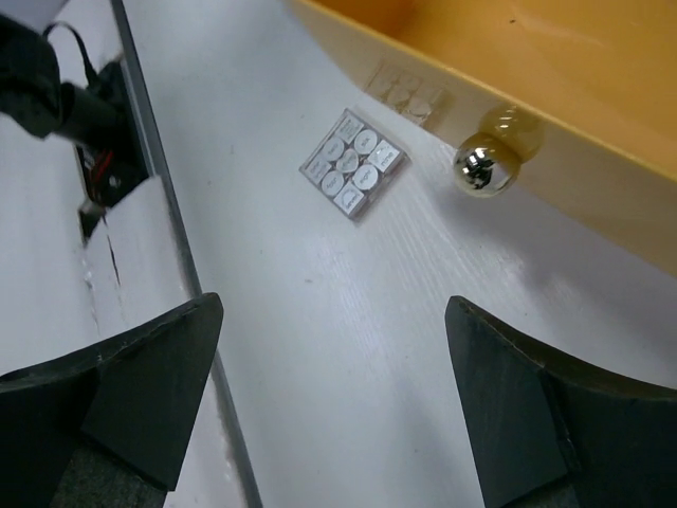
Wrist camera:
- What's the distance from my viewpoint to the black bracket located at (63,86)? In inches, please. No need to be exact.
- around 17in
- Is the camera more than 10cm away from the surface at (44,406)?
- no
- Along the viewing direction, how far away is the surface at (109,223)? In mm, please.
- around 472mm
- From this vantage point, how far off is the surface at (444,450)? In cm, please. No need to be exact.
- around 26cm
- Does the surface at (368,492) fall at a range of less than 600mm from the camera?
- yes
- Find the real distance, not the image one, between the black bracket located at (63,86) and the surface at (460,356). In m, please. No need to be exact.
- around 0.51m
